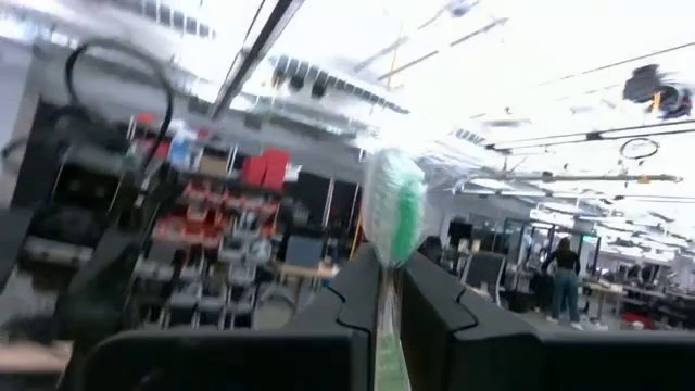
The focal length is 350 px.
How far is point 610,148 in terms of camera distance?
14.053ft

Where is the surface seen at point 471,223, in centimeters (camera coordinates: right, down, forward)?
(189.2, 40.7, 537.9)

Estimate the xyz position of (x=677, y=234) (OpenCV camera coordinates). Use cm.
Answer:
(463.1, 52.7, 489.0)

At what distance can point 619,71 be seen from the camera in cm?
328.5

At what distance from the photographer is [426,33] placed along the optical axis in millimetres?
3327

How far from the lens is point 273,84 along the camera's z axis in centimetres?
428.7

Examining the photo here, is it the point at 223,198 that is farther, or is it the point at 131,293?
the point at 223,198

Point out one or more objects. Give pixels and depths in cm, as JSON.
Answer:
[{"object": "green toothbrush", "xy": [391, 218], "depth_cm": 8.9}]

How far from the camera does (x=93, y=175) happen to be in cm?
29.6

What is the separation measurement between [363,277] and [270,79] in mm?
4460

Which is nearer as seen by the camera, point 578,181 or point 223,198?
point 223,198

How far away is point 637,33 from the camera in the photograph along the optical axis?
9.291 ft

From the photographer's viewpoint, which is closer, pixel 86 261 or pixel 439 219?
pixel 86 261

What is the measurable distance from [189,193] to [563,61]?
348.5 centimetres

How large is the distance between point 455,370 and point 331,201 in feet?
15.64

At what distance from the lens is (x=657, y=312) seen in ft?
15.94

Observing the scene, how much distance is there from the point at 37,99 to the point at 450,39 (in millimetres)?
4326

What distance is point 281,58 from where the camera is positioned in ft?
12.62
